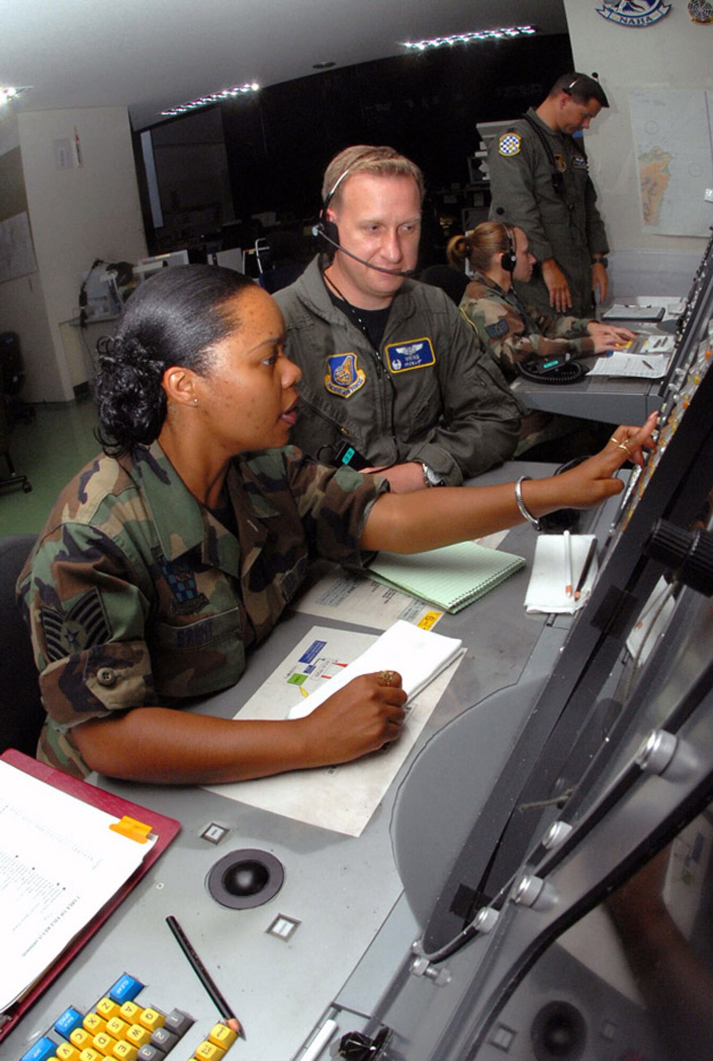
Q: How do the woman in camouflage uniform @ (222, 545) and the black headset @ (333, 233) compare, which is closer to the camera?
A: the woman in camouflage uniform
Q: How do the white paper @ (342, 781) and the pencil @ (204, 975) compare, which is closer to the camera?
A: the pencil
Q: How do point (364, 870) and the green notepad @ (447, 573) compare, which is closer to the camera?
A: point (364, 870)
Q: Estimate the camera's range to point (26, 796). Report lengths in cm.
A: 119.2 cm
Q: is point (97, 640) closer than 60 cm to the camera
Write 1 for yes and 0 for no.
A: 0
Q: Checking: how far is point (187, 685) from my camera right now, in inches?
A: 53.2 in
